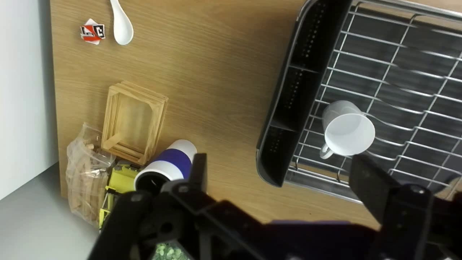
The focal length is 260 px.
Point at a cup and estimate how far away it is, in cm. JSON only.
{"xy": [349, 133], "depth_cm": 42.2}
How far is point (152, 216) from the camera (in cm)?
10.8
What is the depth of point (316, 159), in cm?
54.9
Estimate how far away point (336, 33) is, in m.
0.349
